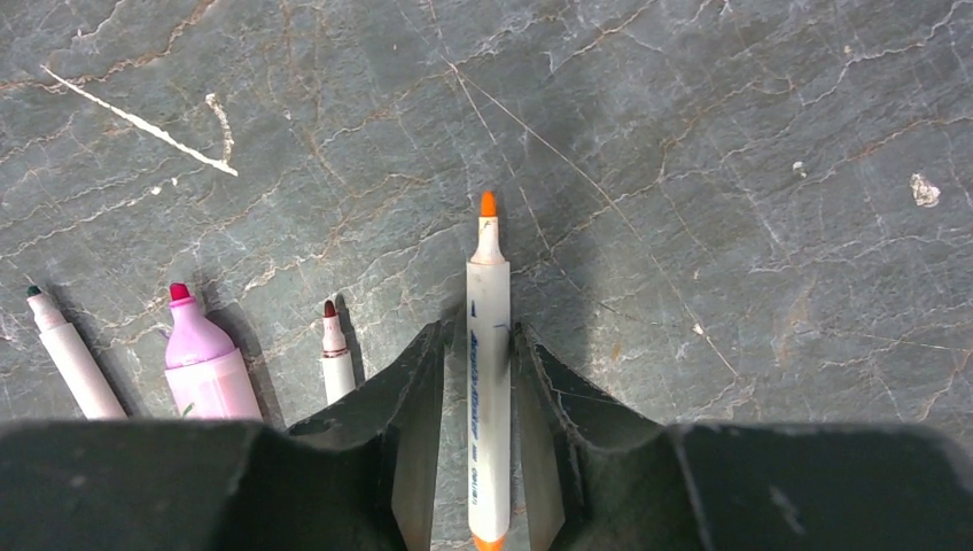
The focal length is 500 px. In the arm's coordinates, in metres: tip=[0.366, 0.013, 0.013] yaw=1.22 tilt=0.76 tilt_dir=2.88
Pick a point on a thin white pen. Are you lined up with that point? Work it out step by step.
Thin white pen: at (488, 266)
Spot straight below the gripper: (478, 332)
Gap right in the image ≈ 0.003 m
Gap up in the image ≈ 0.020 m
Image right, in the arm's axes = (cos(yaw), sin(yaw)) = (cos(1.22), sin(1.22)) = (0.344, 0.939)
Image up, in the arm's axes = (-sin(yaw), cos(yaw)) = (-0.939, 0.344)
Move = gap right * image right + gap up * image up = 0.003 * (0.344, 0.939) + 0.020 * (-0.939, 0.344) = (-0.018, 0.010) m
Target = tip + move = (0.366, 0.013) + (-0.018, 0.010) = (0.348, 0.023) m
Distance to move = sqrt((-0.018)^2 + 0.010^2) = 0.021 m
Lined up (within 0.02 m)? 0.021 >= 0.02, so no
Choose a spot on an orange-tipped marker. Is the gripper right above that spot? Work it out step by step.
Orange-tipped marker: at (488, 203)
Spot straight below the gripper: (478, 332)
Gap right in the image ≈ 0.003 m
Gap up in the image ≈ 0.038 m
Image right, in the arm's axes = (cos(yaw), sin(yaw)) = (cos(1.22), sin(1.22)) = (0.344, 0.939)
Image up, in the arm's axes = (-sin(yaw), cos(yaw)) = (-0.939, 0.344)
Move = gap right * image right + gap up * image up = 0.003 * (0.344, 0.939) + 0.038 * (-0.939, 0.344) = (-0.035, 0.016) m
Target = tip + move = (0.366, 0.013) + (-0.035, 0.016) = (0.331, 0.029) m
Distance to move = sqrt((-0.035)^2 + 0.016^2) = 0.038 m
Lined up (within 0.02 m)? 0.038 >= 0.02, so no
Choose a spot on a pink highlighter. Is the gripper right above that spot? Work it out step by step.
Pink highlighter: at (208, 378)
Spot straight below the gripper: (478, 332)
Gap right in the image ≈ -0.082 m
Gap up in the image ≈ -0.014 m
Image right, in the arm's axes = (cos(yaw), sin(yaw)) = (cos(1.22), sin(1.22)) = (0.344, 0.939)
Image up, in the arm's axes = (-sin(yaw), cos(yaw)) = (-0.939, 0.344)
Move = gap right * image right + gap up * image up = -0.082 * (0.344, 0.939) + (-0.014) * (-0.939, 0.344) = (-0.015, -0.082) m
Target = tip + move = (0.366, 0.013) + (-0.015, -0.082) = (0.351, -0.069) m
Distance to move = sqrt((-0.015)^2 + (-0.082)^2) = 0.083 m
Lined up (within 0.02 m)? 0.083 >= 0.02, so no
